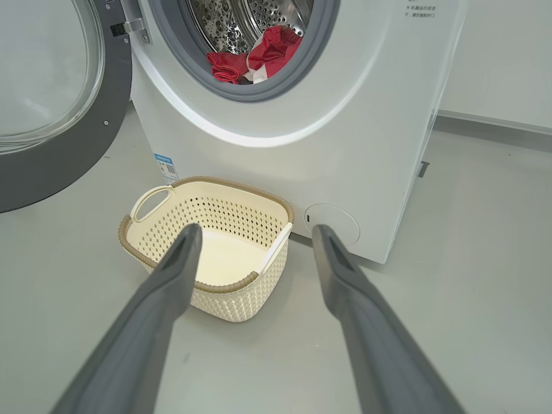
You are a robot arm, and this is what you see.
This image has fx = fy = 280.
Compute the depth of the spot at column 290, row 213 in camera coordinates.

48.7 cm

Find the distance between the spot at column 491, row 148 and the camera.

87.4 cm

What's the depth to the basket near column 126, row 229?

47.0 cm

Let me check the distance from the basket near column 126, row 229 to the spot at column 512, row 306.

66.8 cm

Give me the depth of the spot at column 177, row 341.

46.4 cm

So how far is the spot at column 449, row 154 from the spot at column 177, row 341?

85.6 cm

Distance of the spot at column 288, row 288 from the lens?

54.0 cm

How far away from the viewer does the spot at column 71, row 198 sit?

79.8 cm

